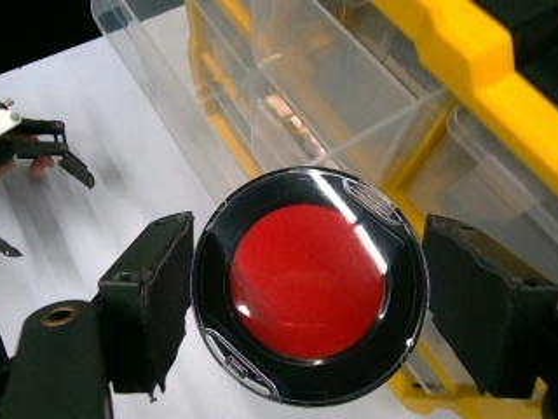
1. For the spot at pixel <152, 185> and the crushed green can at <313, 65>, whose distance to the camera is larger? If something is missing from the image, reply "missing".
missing
2. Where in the image do you see the round red-and-black disc, and how far from the camera (in meters)? If something is missing from the image, reply "missing".
<307, 283>, 0.082 meters
